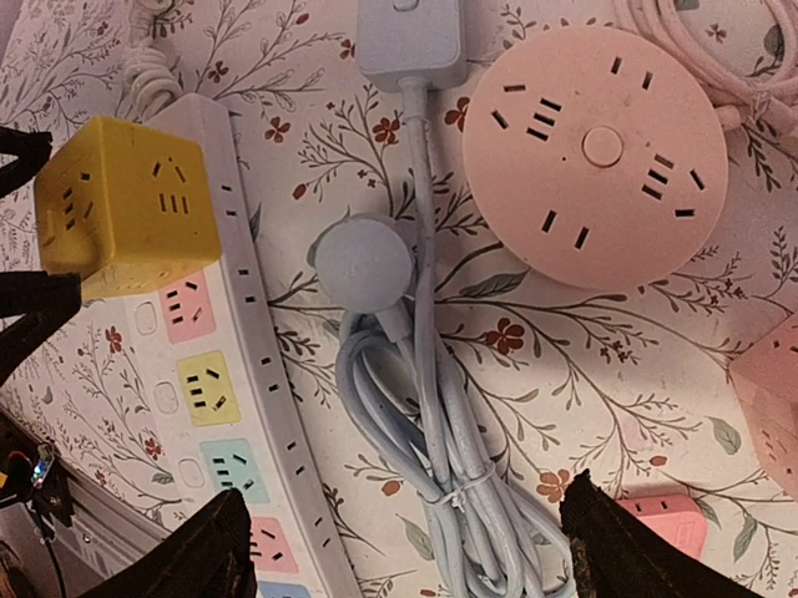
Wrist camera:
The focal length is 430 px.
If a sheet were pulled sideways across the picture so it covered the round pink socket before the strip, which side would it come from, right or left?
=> right
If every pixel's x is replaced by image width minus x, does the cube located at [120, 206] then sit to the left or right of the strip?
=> right
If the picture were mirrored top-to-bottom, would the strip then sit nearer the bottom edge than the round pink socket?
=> no
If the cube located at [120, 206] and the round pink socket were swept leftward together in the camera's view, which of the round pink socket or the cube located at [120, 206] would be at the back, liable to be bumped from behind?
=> the round pink socket
